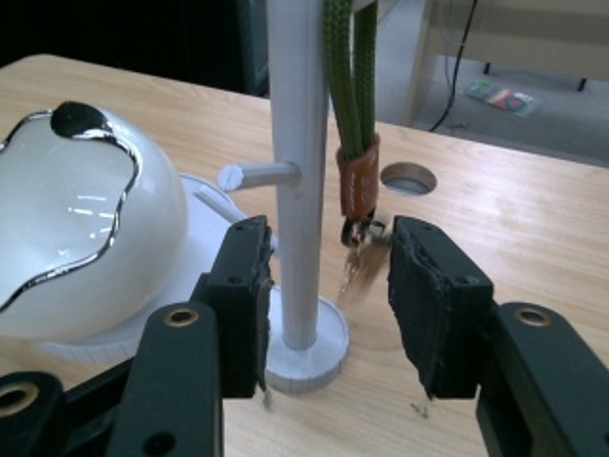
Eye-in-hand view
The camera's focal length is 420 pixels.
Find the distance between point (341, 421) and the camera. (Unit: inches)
Its depth is about 8.7in.
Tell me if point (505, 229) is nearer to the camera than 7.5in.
No.
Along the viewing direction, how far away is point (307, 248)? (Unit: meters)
0.180m.
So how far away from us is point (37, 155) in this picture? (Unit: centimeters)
The camera is 25.3cm from point (37, 155).
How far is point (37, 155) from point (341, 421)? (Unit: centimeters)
Estimated: 24.0cm.
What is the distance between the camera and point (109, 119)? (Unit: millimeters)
It's roughly 215mm from the lens.
